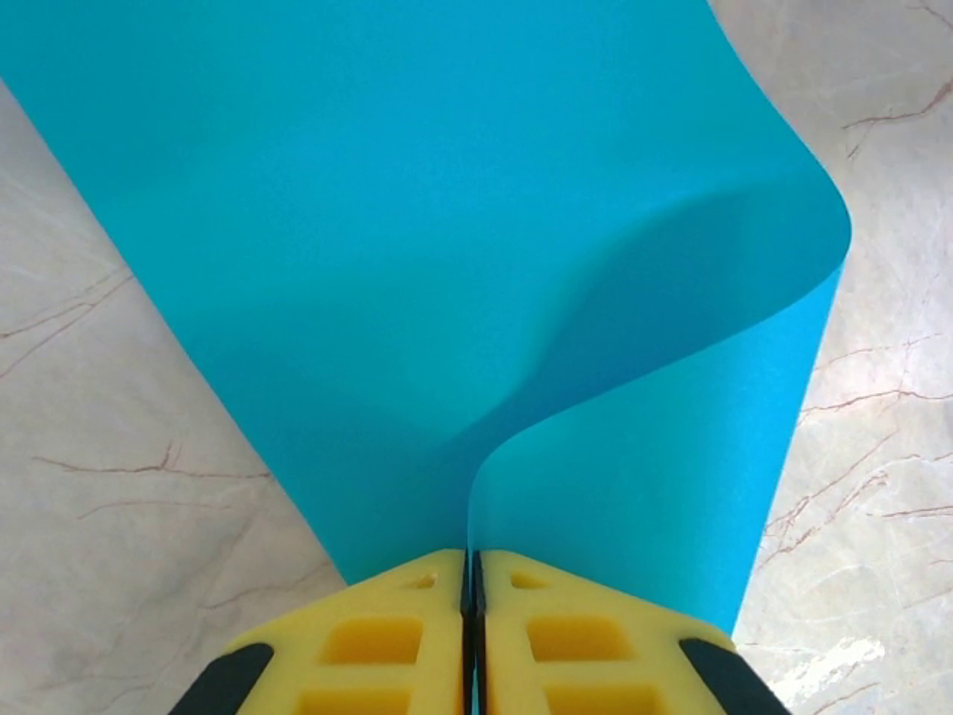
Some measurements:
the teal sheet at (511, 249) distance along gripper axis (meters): 0.022
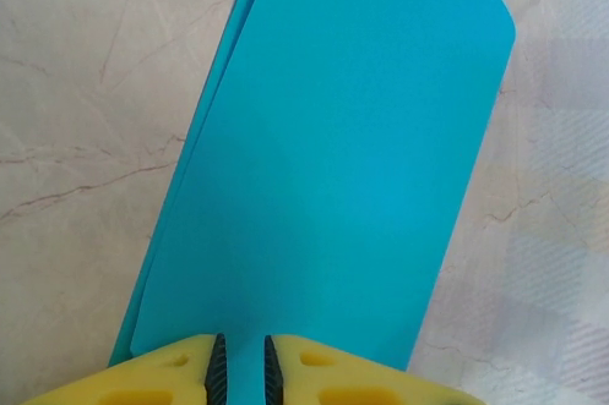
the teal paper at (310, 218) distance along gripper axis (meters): 0.022
